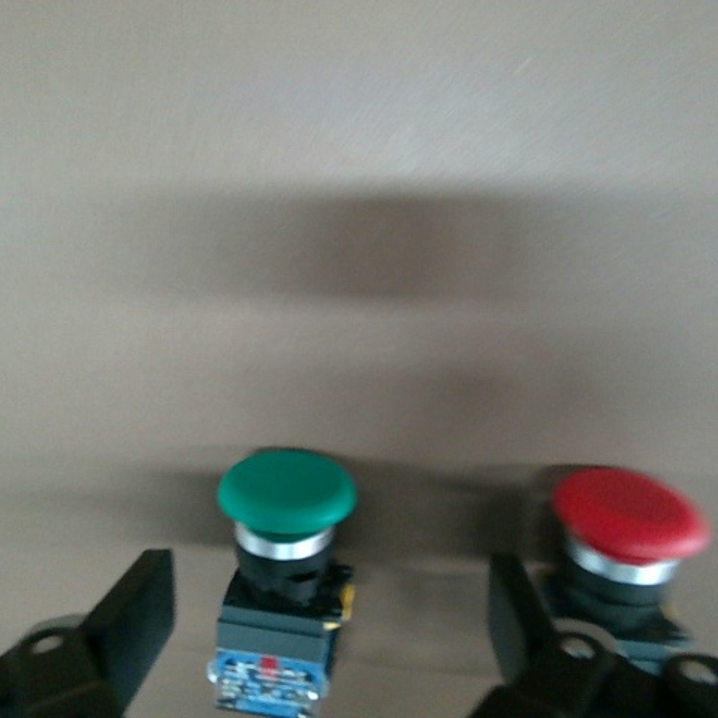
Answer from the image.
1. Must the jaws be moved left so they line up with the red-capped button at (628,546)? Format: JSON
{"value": false}
